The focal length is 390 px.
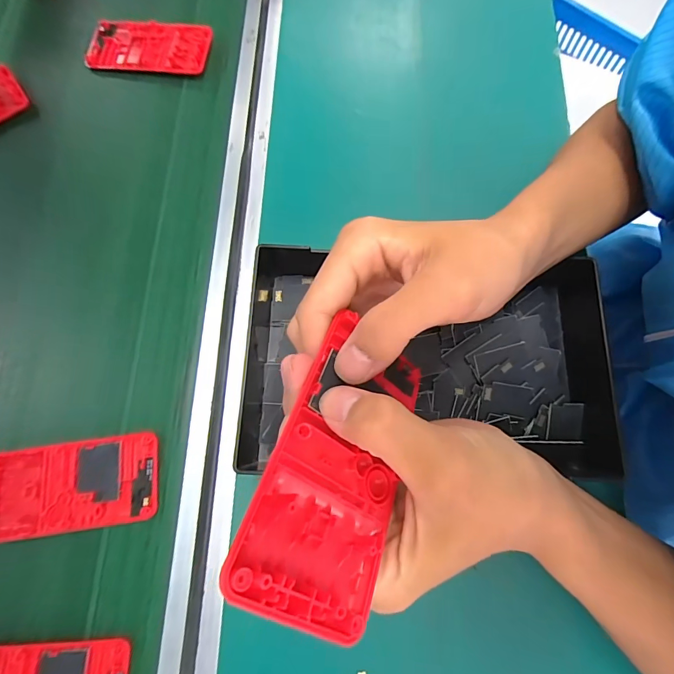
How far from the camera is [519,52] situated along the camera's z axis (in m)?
0.558

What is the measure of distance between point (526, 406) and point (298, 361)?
19.8cm

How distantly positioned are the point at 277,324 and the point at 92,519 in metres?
0.194

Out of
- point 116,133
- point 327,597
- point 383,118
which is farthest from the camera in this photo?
point 383,118

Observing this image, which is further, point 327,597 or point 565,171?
point 565,171

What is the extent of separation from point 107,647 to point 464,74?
2.571ft

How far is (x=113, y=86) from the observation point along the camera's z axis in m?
0.419

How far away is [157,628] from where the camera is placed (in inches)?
10.97

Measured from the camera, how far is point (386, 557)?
6.20 inches

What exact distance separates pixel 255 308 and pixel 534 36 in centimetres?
59.1

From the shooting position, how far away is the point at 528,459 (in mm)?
163

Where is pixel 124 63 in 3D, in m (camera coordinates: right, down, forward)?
(-0.211, -0.277, 0.403)

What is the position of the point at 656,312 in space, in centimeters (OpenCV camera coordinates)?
(21.4, -1.7, 24.1)

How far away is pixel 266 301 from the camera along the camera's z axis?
32.3cm

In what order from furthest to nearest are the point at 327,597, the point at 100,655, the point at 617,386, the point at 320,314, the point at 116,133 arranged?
the point at 116,133, the point at 617,386, the point at 100,655, the point at 320,314, the point at 327,597

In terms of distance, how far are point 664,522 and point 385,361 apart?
1.108 ft

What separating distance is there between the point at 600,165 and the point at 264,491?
0.932 ft

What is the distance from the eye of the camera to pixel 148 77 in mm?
406

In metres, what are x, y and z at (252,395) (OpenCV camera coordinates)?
(-0.063, 0.044, 0.304)

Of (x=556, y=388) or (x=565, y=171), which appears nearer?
(x=565, y=171)

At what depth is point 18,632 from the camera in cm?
85.9

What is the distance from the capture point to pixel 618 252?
1.198 feet

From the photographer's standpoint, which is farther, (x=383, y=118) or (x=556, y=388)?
(x=383, y=118)
